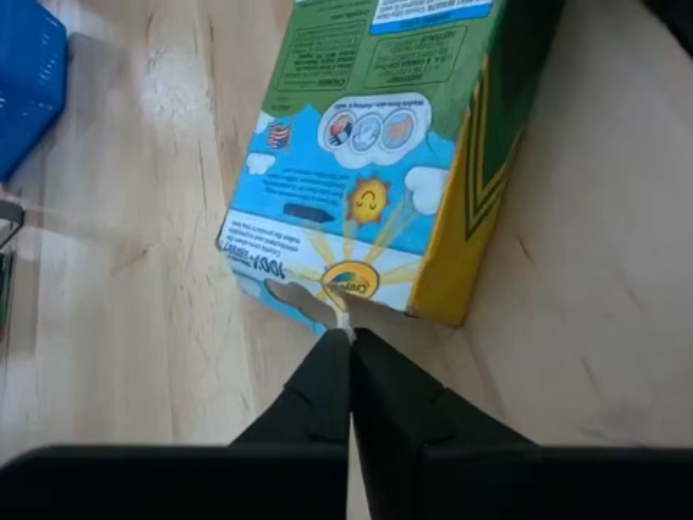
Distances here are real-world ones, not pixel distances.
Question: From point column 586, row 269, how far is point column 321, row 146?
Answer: 6.7 centimetres

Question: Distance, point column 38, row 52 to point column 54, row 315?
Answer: 19.5 centimetres

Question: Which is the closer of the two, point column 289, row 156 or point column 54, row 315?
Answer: point column 289, row 156

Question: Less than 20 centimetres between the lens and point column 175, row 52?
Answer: no

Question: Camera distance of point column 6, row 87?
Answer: 28.9 centimetres

